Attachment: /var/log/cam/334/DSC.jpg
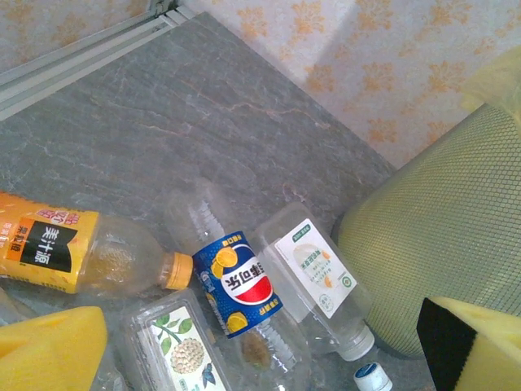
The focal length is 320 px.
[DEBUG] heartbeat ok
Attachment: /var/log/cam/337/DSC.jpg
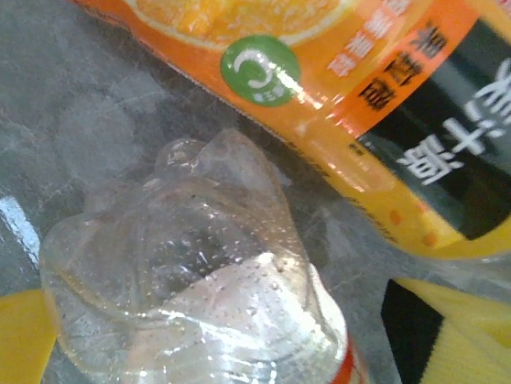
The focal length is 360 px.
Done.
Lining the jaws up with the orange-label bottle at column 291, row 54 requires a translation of 1.3 cm to the right and 6.2 cm up.
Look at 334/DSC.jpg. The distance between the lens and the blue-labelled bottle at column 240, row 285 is 26.6 cm.
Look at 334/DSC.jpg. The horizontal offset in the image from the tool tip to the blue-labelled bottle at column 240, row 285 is 1.7 cm to the left.
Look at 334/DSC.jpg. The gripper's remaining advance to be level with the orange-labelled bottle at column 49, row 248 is 10.4 cm.
